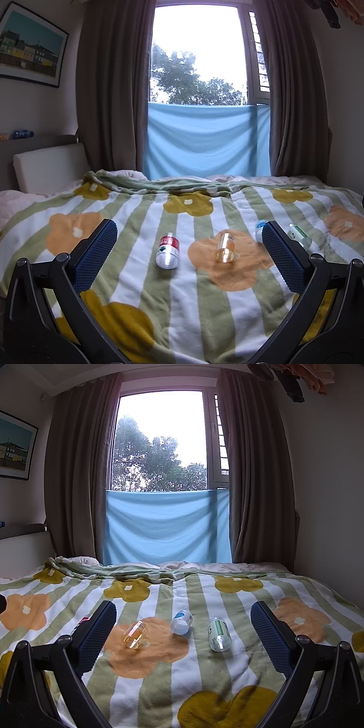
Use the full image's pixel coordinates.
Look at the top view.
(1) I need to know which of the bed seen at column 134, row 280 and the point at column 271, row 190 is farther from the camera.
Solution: the point at column 271, row 190
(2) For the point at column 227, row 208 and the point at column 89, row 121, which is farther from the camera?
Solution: the point at column 89, row 121
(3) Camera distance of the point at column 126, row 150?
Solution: ~1.194 m
